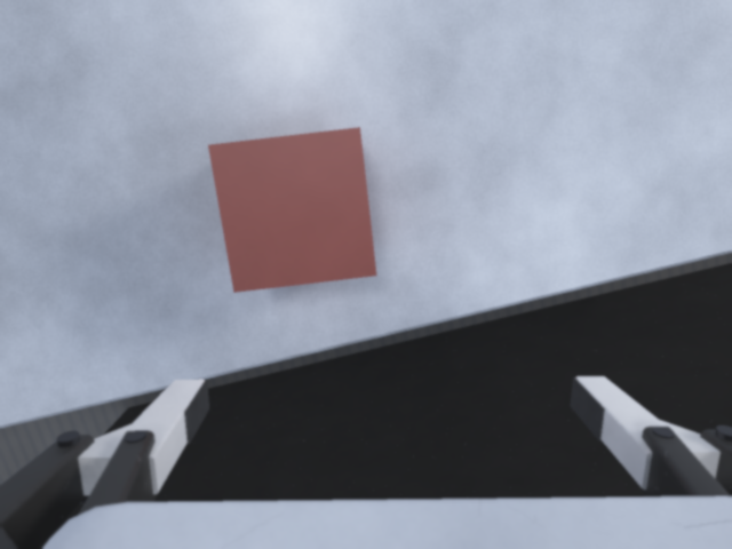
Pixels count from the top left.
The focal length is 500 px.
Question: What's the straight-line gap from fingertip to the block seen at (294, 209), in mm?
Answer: 73 mm from the fingertips.

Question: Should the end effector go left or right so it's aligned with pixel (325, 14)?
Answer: Pixel (325, 14)? left.

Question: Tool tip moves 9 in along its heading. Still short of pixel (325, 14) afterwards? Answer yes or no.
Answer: no

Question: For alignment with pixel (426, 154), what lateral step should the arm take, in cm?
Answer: Probably 2.1 cm right.

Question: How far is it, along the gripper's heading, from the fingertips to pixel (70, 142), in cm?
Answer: Approx. 9.5 cm.

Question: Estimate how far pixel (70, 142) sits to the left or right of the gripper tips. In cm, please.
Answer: Roughly 13.7 cm left.

